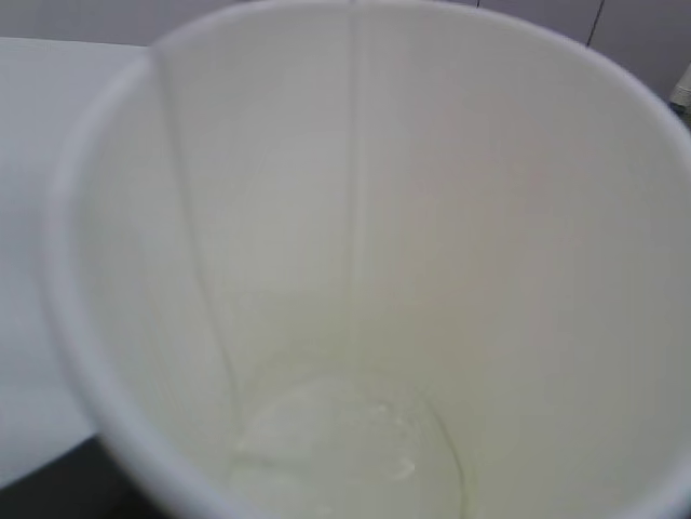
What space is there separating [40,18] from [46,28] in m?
0.01

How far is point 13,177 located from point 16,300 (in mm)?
100

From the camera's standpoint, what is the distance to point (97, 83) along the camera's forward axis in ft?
1.30

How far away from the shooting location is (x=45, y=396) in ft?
0.67

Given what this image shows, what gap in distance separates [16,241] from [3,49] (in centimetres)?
24.5

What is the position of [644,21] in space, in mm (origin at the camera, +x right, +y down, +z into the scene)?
(699, -517, 1255)

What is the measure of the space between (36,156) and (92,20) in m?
0.29

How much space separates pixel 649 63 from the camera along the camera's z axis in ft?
4.36

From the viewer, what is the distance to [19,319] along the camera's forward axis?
229mm

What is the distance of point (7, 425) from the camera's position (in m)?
0.19

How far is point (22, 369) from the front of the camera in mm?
211

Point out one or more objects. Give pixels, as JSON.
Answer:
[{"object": "cup", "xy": [356, 216]}, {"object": "little water", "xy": [346, 443]}]

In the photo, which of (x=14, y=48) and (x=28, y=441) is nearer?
(x=28, y=441)

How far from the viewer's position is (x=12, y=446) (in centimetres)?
18.8

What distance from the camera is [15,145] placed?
32.7cm

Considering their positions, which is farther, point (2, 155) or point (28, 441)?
point (2, 155)

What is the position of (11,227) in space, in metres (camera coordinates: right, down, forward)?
(-0.170, -0.007, 0.272)
